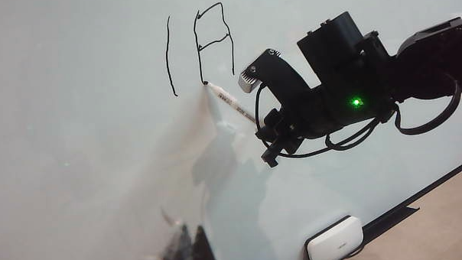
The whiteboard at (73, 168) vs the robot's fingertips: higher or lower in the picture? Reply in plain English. The whiteboard at (73, 168) is higher in the picture.
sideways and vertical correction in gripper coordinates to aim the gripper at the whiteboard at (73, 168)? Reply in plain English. It's 0.204 metres to the left and 0.241 metres down in the gripper's frame.
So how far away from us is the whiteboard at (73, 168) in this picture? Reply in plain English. 0.487 metres or so.
